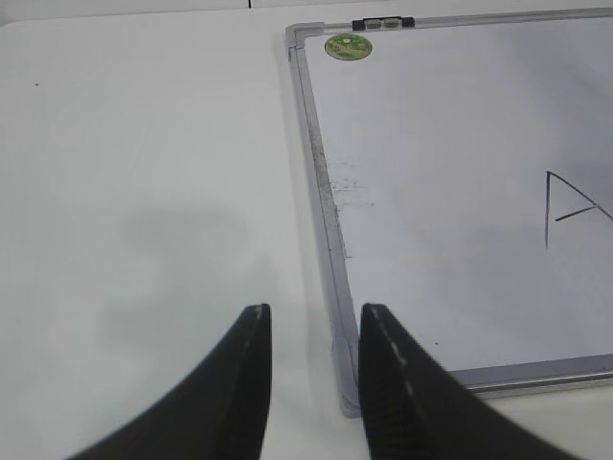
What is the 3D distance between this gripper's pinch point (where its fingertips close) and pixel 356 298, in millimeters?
226

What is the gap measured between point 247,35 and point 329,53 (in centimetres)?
10.9

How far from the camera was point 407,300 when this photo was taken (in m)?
0.34

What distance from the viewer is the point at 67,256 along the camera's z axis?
373 millimetres

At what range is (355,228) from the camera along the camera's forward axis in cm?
38.0

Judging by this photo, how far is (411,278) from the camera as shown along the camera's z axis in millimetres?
352

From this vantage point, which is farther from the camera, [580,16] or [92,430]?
[580,16]

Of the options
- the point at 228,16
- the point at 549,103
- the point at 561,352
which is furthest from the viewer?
the point at 228,16

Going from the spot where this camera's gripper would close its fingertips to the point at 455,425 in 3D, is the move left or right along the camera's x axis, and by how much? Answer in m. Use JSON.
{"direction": "right", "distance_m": 0.019}

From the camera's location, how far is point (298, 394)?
30.6 cm

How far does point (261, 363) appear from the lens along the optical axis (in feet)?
0.33

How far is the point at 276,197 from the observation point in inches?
16.19

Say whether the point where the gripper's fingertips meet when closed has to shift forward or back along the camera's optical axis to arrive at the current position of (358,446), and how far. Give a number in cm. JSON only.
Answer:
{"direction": "forward", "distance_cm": 16.6}

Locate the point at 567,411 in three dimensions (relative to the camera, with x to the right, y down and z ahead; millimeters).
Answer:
(165, 125, 301)

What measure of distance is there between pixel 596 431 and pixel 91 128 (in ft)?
1.58

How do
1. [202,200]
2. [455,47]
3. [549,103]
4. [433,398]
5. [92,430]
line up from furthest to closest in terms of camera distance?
1. [455,47]
2. [549,103]
3. [202,200]
4. [92,430]
5. [433,398]

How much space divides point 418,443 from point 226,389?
0.03 m

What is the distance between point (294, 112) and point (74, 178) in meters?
0.22

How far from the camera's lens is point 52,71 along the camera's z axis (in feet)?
1.73

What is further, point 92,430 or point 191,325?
point 191,325

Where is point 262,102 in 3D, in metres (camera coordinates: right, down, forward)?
(-0.046, -0.117, 0.494)

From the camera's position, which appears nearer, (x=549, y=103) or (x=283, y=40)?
(x=549, y=103)

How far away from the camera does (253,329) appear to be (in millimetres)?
100

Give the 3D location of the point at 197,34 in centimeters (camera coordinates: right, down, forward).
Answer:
(-13.2, -21.7, 57.3)

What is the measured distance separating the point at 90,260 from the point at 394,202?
0.814ft

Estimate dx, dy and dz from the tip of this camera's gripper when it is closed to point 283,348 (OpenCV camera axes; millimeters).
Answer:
(-19, 61, 204)

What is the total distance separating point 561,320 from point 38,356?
36.0 cm
